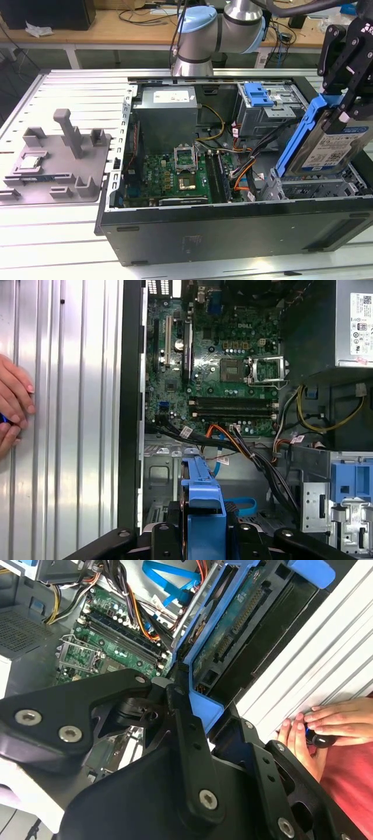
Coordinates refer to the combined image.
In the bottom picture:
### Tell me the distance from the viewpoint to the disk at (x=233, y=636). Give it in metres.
0.119 m

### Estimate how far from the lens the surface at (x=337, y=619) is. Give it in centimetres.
38.8 cm

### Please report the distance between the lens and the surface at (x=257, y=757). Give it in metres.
0.095 m

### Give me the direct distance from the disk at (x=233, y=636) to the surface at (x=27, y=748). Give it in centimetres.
9.9 cm

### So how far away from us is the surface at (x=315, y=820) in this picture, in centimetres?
9.1 cm

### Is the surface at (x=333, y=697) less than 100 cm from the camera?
yes

